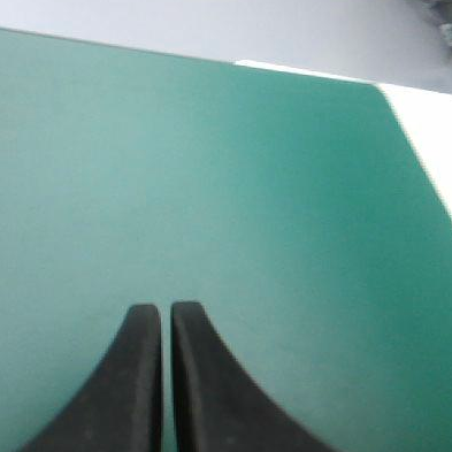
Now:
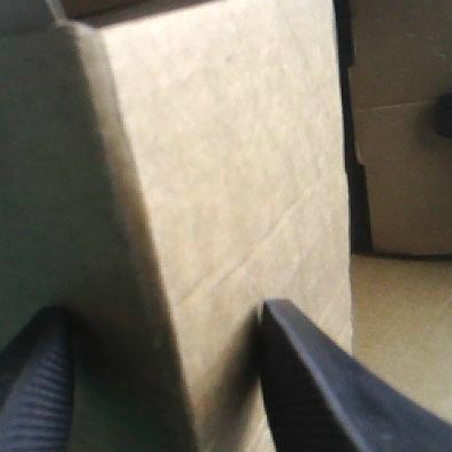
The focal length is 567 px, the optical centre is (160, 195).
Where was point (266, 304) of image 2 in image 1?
on the gripper
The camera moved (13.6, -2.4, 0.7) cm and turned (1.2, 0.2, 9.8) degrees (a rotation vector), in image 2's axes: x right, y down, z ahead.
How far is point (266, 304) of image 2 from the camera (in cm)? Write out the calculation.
Same point in image 1: it moves with the camera, so can't triangulate
Depth ~ 11.4 cm
